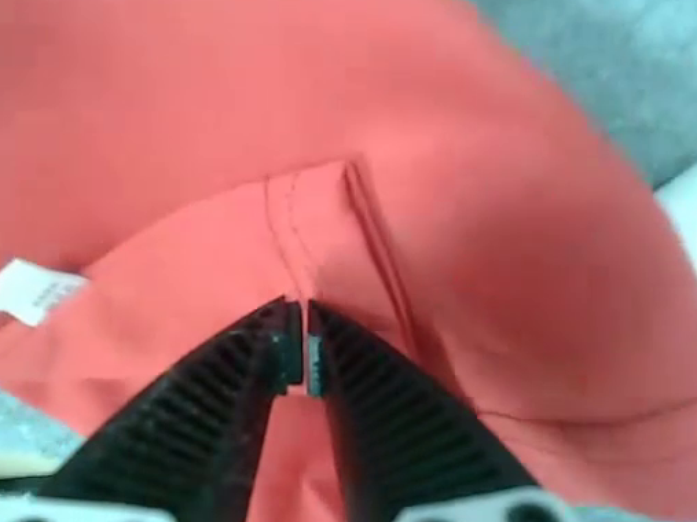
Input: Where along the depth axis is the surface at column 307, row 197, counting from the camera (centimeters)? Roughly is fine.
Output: 13
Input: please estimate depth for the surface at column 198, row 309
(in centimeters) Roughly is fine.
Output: 15
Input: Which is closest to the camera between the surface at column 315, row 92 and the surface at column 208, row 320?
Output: surface at column 315, row 92
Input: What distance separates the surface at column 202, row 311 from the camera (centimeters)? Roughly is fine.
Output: 15
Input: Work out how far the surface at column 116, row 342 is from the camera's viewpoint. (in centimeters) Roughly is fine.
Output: 15
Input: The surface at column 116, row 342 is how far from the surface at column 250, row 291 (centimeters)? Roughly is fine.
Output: 3
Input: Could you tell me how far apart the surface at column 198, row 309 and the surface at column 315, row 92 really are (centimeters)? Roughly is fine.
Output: 6
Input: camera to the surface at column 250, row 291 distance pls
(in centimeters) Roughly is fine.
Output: 14
